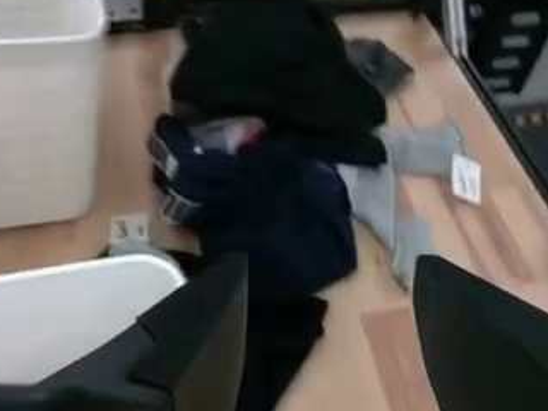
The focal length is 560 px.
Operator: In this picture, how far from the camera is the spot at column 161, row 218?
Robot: 54.0 cm
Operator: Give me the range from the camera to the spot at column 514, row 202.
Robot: 57.4 cm
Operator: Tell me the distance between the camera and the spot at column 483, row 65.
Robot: 88.2 cm
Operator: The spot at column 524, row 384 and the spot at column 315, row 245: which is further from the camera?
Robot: the spot at column 315, row 245
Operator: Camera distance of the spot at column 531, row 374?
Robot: 6.4 cm
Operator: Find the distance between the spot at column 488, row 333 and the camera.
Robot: 7.3 cm
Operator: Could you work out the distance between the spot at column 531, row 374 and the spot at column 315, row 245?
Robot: 42.6 cm
